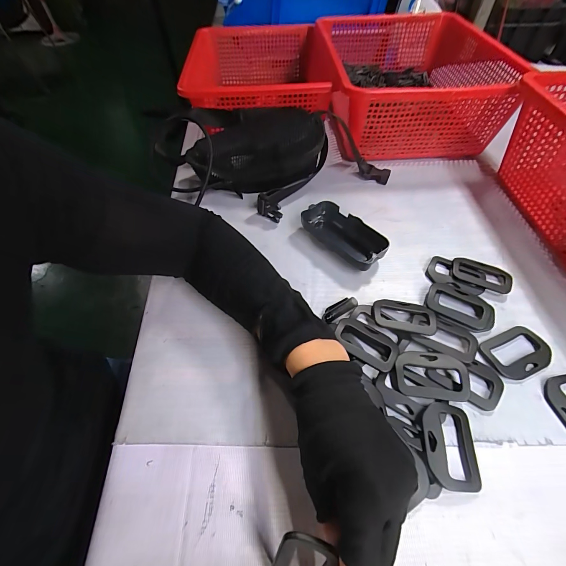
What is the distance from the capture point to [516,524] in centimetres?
21.4

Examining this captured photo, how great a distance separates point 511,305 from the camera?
1.058 ft

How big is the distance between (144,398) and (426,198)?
436 mm

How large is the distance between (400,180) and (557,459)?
37.4 cm

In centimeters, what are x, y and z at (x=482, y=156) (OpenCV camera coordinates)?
(33.2, -21.1, 50.1)

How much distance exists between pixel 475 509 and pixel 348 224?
0.972ft

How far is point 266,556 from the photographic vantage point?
204mm

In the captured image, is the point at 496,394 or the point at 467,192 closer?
the point at 496,394

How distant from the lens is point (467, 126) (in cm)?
44.4

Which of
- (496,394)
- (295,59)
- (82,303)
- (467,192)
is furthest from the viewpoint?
(82,303)

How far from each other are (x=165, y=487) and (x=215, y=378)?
0.087 metres

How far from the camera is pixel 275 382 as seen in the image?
27.5 centimetres

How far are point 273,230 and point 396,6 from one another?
69.5 cm

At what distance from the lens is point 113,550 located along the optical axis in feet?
0.679

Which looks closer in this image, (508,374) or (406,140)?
(508,374)

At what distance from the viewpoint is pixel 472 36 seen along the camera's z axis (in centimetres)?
65.6

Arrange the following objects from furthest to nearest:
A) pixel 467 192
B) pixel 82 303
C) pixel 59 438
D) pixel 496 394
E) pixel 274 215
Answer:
1. pixel 82 303
2. pixel 467 192
3. pixel 274 215
4. pixel 59 438
5. pixel 496 394

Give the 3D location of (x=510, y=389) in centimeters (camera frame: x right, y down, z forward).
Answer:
(20.2, 9.5, 26.7)

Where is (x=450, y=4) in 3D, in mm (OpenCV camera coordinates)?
(372, -617, 667)

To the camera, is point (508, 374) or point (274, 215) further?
point (274, 215)

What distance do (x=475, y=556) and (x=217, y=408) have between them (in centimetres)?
21.1

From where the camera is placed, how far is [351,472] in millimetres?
161

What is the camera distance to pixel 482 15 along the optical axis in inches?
26.29
